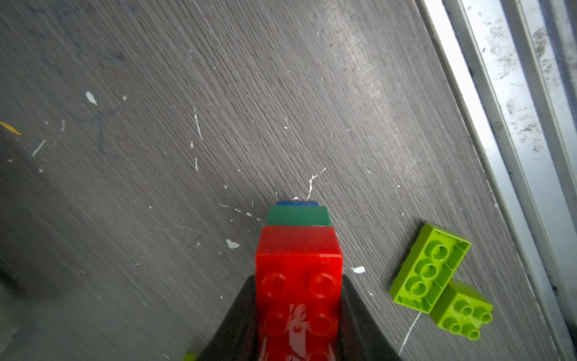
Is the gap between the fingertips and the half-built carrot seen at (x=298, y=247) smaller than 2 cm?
no
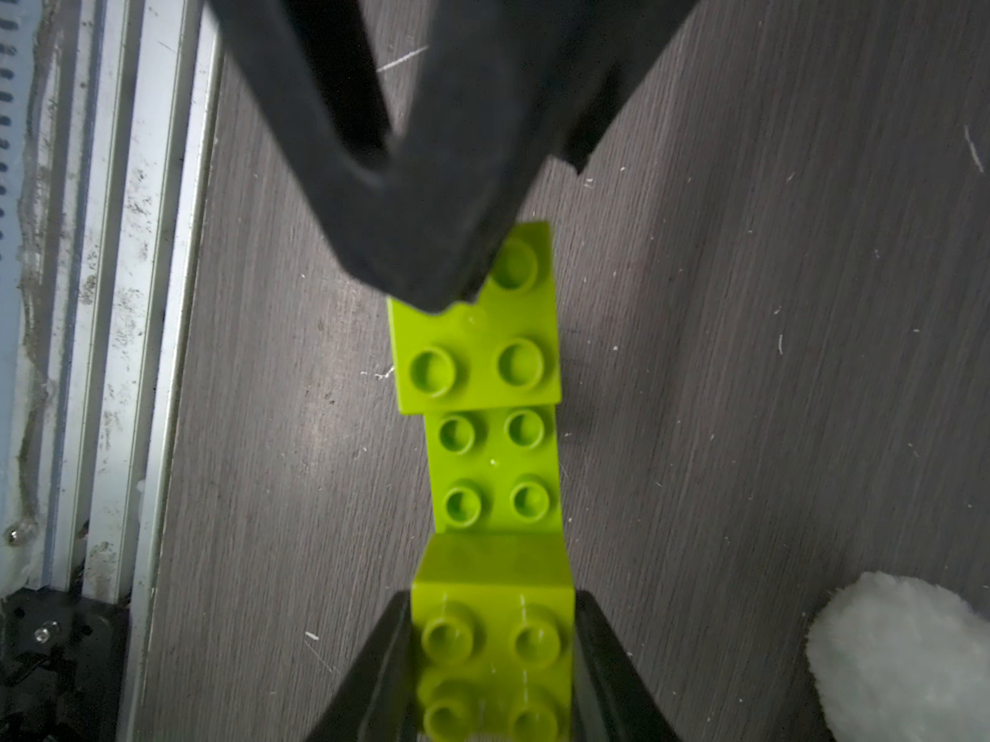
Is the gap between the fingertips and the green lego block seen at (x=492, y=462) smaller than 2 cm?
no
